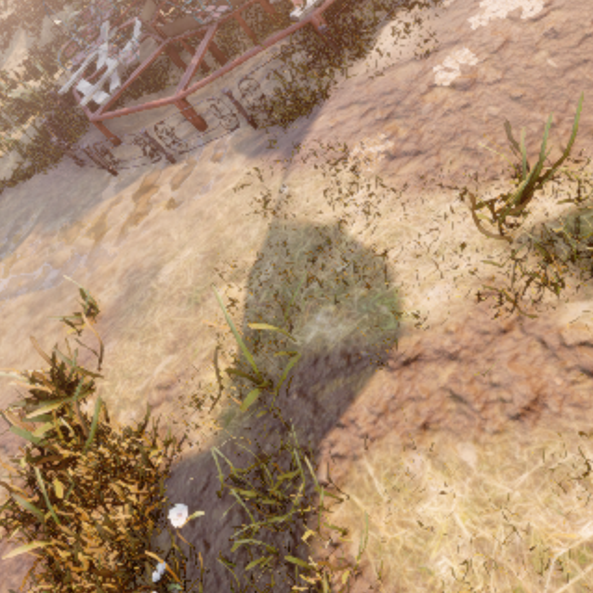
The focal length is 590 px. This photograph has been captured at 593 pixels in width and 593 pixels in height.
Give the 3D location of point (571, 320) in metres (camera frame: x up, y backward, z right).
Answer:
(-0.18, -5.30, 2.44)

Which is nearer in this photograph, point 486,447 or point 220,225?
point 486,447

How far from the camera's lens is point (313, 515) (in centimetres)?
562

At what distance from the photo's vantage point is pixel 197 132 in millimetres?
11817

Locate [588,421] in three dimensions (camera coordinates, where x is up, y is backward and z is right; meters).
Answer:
(-0.92, -4.79, 2.27)

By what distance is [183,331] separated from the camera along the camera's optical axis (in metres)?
8.15

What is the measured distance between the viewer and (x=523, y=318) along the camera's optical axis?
5553 mm

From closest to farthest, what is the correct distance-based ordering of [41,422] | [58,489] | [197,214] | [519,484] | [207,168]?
[519,484], [58,489], [41,422], [197,214], [207,168]

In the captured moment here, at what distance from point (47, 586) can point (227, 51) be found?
10.7 m

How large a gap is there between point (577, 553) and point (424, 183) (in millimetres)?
4146

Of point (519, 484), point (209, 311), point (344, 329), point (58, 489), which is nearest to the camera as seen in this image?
point (519, 484)

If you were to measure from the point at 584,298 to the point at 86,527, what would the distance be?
5573 mm

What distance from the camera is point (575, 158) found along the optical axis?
627 centimetres

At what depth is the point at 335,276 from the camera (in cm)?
705

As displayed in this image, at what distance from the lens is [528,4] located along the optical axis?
24.9ft

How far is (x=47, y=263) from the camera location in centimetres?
1207

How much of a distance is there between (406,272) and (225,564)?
3.26 meters

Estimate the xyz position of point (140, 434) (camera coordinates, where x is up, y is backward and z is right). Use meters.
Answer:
(-1.48, -7.23, -1.76)

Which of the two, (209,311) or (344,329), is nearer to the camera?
(344,329)

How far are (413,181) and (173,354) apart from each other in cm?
379

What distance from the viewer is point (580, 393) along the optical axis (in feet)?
16.2

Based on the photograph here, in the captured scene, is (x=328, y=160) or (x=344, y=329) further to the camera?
(x=328, y=160)

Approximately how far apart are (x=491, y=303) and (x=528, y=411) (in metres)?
1.22
